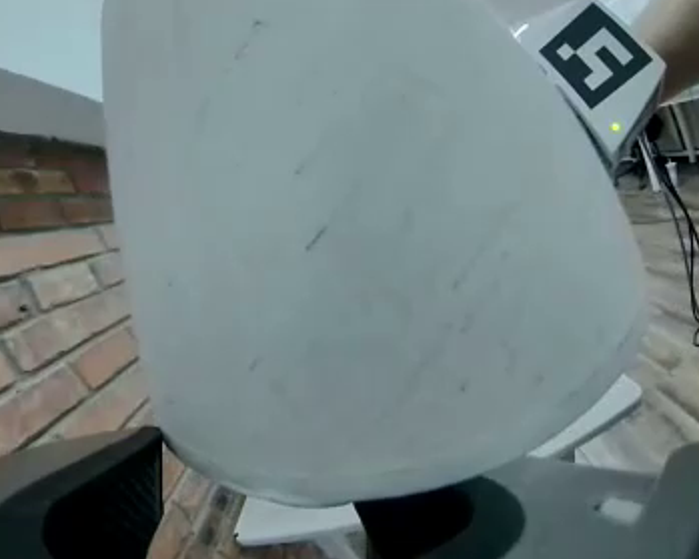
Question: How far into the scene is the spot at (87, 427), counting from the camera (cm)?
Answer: about 24.5 cm

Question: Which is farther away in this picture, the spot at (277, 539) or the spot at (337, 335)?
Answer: the spot at (277, 539)

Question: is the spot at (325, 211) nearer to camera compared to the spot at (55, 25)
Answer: yes

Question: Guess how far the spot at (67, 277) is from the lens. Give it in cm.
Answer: about 29.7 cm

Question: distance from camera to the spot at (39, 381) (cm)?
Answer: about 20.9 cm

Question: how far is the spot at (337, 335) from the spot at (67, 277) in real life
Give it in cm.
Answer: about 44.9 cm

